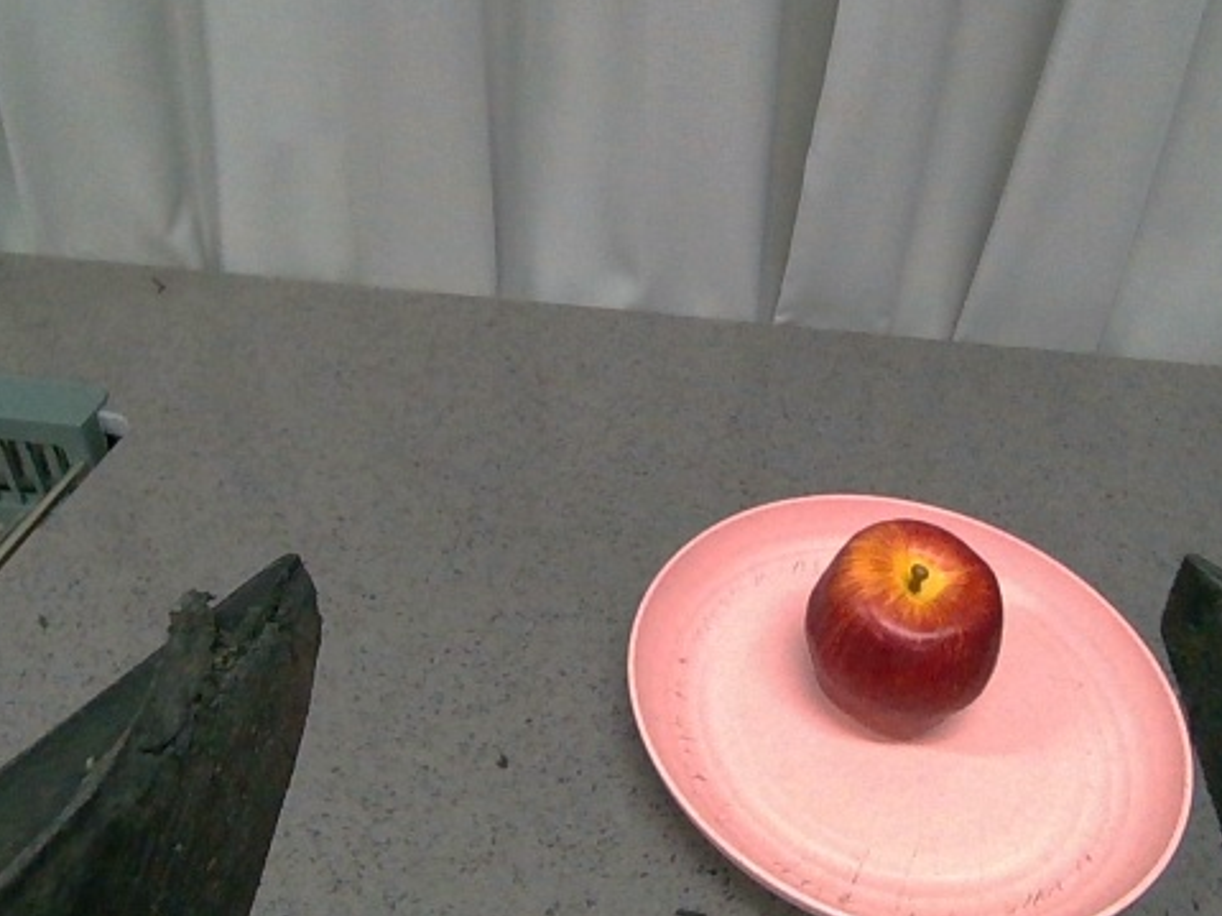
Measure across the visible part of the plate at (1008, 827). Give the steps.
Physical size ≈ 22.4 cm
Opposite edges: (648, 592), (1173, 855)
Size in the image = √((1173 - 648)² + (855 - 592)²) = 587 px
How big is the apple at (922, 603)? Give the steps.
Physical size ≈ 8.4 cm
Opposite edges: (844, 711), (966, 544)
Size in the image = √((966 - 844)² + (711 - 544)²) = 207 px
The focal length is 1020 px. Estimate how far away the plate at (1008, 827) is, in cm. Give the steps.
Depth = focal length · physical size / size in the image = 1020 · 22.4 / 587 = 38.9 cm
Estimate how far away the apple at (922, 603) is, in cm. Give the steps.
Depth = focal length · physical size / size in the image = 1020 · 8.4 / 207 = 41.4 cm
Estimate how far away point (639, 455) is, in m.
0.592
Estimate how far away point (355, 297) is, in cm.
73.7
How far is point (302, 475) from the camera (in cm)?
56.5
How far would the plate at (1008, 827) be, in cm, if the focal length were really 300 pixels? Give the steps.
Depth = focal length · physical size / size in the image = 300 · 22.4 / 587 = 11.4 cm
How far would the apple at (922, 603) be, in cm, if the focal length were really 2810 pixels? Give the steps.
Depth = focal length · physical size / size in the image = 2810 · 8.4 / 207 = 114.0 cm
